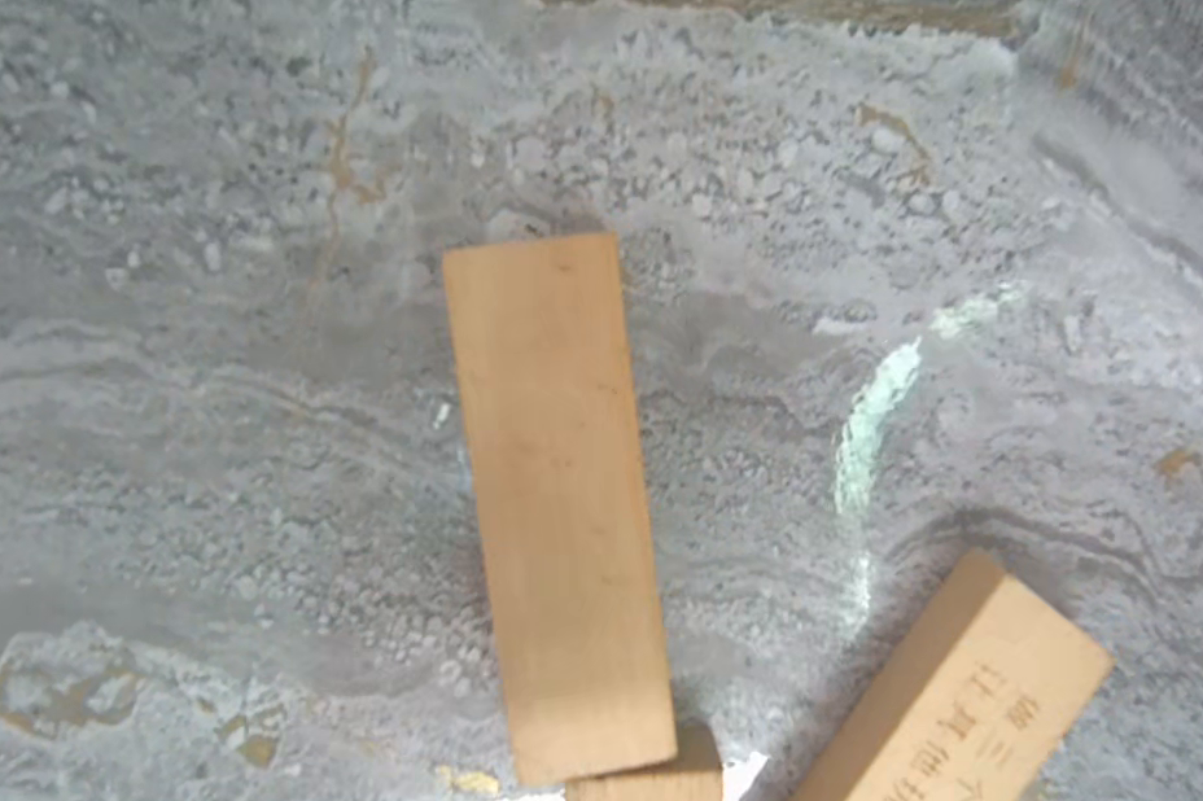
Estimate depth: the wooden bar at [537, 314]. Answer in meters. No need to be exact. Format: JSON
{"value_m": 0.12}

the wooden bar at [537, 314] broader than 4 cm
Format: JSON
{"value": false}

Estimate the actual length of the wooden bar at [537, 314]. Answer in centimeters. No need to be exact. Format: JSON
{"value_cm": 7}

